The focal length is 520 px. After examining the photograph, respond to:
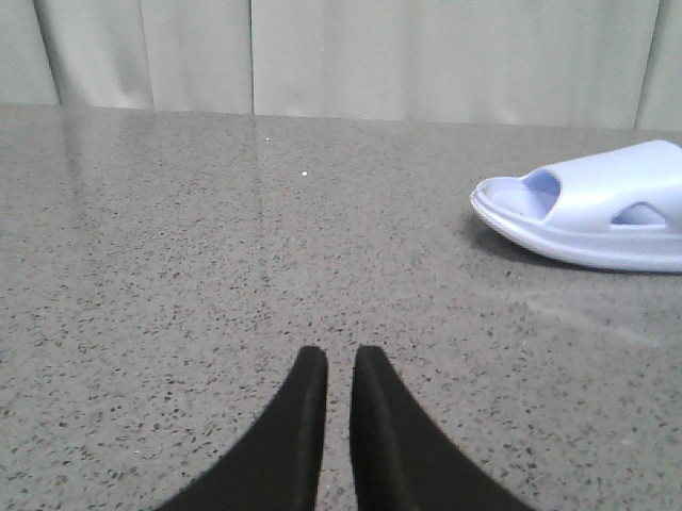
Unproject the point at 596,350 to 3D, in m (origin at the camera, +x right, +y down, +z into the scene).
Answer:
(0.119, 0.055, 0.249)

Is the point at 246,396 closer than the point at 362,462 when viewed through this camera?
No

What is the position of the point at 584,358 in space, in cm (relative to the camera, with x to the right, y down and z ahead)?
(11.2, 5.7, 24.4)

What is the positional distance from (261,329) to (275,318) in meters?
0.01

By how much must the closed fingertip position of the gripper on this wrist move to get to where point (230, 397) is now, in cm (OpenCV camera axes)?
(-4.5, 3.4, 9.9)

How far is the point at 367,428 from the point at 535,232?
0.25 meters

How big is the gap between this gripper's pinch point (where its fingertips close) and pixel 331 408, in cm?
10.3

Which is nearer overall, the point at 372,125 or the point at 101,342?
the point at 101,342

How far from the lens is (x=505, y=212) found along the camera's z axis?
1.030 feet

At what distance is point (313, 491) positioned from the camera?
6.7cm

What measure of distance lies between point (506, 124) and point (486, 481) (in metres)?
0.59

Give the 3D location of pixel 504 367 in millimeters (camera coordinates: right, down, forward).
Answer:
(73, 60, 236)

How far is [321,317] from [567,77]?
46.5 cm

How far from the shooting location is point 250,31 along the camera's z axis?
1.910 ft

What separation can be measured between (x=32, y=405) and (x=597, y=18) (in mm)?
599

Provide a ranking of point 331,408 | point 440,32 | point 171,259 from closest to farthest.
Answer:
point 331,408
point 171,259
point 440,32

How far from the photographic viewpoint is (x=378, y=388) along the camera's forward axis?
3.63 inches

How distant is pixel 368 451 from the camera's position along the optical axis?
8.6 centimetres

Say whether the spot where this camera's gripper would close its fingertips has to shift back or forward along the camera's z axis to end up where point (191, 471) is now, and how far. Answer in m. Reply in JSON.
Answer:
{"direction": "forward", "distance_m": 0.068}

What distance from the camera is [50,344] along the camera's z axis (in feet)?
0.79

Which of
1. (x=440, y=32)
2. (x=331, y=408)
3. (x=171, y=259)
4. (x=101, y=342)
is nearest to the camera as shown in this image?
(x=331, y=408)

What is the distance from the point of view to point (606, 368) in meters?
0.24

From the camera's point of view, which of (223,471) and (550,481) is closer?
(223,471)

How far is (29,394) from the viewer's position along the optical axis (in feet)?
0.70

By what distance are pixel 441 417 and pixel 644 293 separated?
0.523 feet

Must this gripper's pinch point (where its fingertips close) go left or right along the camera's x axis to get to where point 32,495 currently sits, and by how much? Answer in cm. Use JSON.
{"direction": "left", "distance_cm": 10.1}

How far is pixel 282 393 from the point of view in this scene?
8.9 cm
